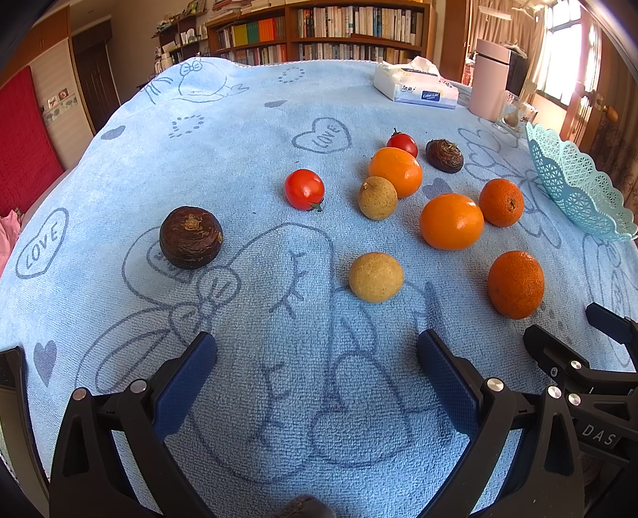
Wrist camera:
<question>What depth does the camera see the spot at (289, 141) at? Report lengths in metres. Return JSON.</question>
<answer>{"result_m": 0.220}</answer>
<question>closer one? the blue towel-covered table near (258, 132) / the rough orange near (515, 284)
Return JSON.</question>
<answer>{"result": "rough orange"}</answer>
<question>Need the closer of the red tomato near (304, 189) and the tan longan near (376, 276) to the camera. Return JSON.</question>
<answer>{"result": "tan longan"}</answer>
<question>Seen from the camera, which is farther off, the spot at (300, 117) or the dark brown fruit near (190, 238)? Return JSON.</question>
<answer>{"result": "spot at (300, 117)"}</answer>
<question>is the spot at (366, 171) closer than 0.3 meters to the camera
Return JSON.</question>
<answer>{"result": true}</answer>
<question>Depth order question: does the spot at (330, 258) come after the spot at (360, 55) going away from the camera? Return JSON.</question>
<answer>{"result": false}</answer>
<question>Quick one: depth of the spot at (225, 148)? Report lengths in metres. Return JSON.</question>
<answer>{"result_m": 0.219}</answer>
